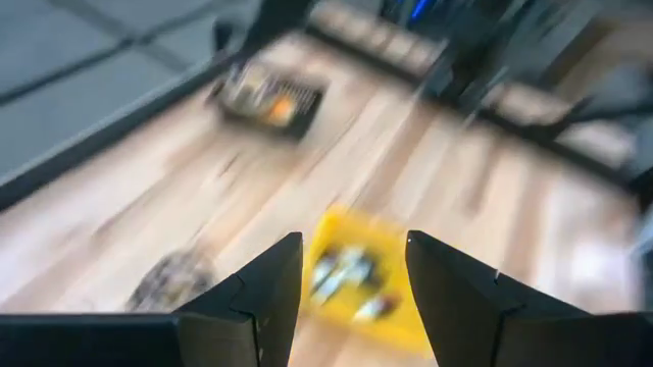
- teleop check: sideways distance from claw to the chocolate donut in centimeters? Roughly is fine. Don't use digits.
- left by eighteen centimetres
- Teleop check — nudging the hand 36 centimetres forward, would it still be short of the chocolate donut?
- no
